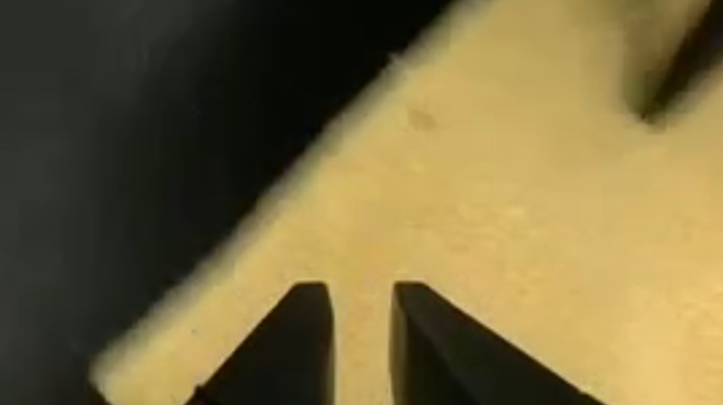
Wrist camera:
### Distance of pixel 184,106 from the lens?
Maybe 6.3 in.

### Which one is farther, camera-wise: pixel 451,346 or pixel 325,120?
pixel 325,120

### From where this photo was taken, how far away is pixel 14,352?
5.4 in or so.

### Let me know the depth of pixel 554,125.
It's about 7.0 in away.

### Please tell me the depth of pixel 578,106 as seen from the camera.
Maybe 7.1 in.

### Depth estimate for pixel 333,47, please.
It's 6.9 in away.

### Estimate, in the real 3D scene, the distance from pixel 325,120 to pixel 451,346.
Around 3.5 in.

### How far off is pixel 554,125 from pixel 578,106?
I get 0.3 in.

